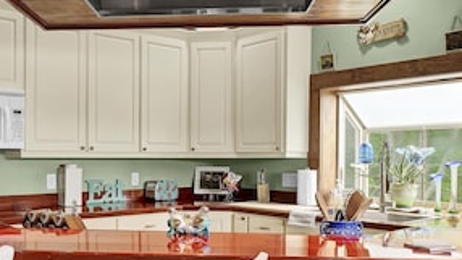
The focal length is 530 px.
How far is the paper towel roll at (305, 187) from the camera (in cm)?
446.9
